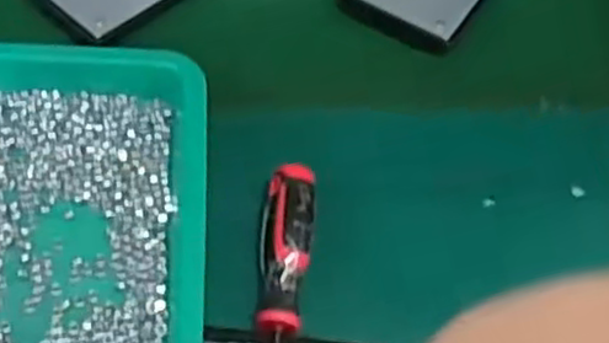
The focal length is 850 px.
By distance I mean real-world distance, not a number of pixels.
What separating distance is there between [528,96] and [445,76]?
0.142 ft

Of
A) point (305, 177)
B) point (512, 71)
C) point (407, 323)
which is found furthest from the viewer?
point (512, 71)

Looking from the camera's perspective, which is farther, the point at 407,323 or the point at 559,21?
the point at 559,21

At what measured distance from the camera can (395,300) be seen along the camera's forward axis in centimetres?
45.4

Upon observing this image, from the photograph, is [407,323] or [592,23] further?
[592,23]

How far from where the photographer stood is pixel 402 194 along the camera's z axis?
472mm

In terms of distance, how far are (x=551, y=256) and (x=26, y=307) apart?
0.250 metres

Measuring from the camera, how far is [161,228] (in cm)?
39.4

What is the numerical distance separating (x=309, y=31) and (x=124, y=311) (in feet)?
0.684

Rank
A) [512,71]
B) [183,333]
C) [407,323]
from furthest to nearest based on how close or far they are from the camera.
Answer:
[512,71] → [407,323] → [183,333]

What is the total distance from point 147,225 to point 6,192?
70 millimetres

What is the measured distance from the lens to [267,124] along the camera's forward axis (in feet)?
1.601

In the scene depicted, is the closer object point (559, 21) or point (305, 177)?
point (305, 177)

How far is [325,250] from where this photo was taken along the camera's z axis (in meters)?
0.466

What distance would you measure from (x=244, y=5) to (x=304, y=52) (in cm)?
4.5

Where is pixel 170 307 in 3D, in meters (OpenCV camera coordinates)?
(-0.058, 0.060, 0.369)

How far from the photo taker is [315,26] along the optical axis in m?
0.499

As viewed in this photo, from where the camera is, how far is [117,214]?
1.296 ft

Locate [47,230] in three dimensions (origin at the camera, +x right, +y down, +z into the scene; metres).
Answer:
(-0.119, 0.028, 0.385)

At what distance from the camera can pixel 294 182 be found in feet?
1.315

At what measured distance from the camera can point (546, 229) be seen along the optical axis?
0.446m

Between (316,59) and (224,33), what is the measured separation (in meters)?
0.055

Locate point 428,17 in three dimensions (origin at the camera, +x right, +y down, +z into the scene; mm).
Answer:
(67, -86, 498)
